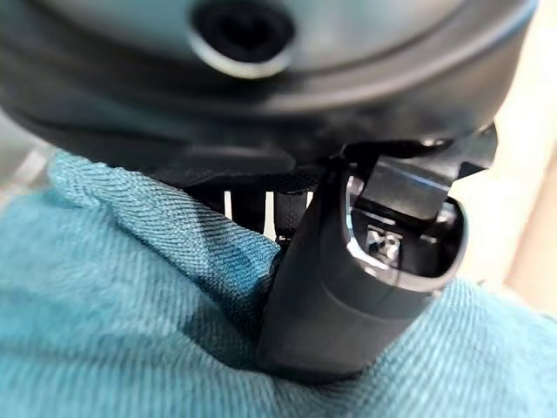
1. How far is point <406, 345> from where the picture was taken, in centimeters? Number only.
8.5
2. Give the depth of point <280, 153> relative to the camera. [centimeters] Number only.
6.3
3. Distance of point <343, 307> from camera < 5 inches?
yes
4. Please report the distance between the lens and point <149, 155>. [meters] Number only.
0.061
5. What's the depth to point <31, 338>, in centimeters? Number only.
6.4
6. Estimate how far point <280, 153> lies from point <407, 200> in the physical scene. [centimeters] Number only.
3.4
